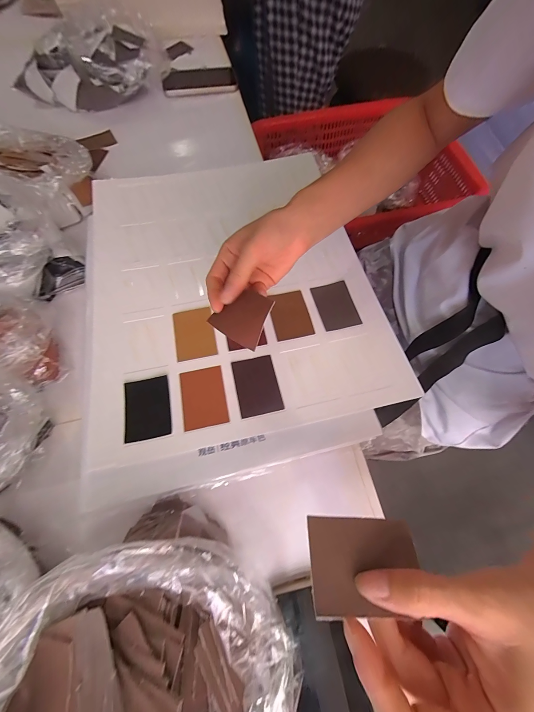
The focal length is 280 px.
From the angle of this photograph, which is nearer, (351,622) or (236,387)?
(351,622)

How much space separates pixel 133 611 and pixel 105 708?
4.6cm

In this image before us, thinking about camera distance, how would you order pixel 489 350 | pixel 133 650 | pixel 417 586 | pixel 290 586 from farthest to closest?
1. pixel 489 350
2. pixel 290 586
3. pixel 133 650
4. pixel 417 586

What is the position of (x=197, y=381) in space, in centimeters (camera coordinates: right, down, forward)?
(-7.9, 2.9, 32.3)

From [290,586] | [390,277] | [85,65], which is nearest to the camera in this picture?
[290,586]

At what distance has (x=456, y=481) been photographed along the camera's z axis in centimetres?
108.7

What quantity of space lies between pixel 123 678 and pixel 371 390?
1.002ft

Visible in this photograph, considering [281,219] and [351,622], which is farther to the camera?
[281,219]

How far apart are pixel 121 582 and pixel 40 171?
1.795 ft

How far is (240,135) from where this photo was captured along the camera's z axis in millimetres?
675

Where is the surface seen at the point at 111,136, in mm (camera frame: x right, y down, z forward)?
(-300, -423, 547)

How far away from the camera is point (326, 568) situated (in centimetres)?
16.5

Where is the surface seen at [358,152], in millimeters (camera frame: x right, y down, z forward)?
(98, -220, 306)

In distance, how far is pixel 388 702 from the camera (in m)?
0.131

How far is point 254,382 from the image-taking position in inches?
12.68

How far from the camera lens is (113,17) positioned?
1.833 ft

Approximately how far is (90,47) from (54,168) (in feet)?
1.187

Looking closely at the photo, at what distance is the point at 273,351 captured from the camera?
1.108 feet

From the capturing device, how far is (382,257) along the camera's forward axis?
0.442 m

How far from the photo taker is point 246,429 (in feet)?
0.970

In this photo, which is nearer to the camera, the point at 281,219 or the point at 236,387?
the point at 281,219

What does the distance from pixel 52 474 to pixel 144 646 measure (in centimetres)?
20.1

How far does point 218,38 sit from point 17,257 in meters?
0.768
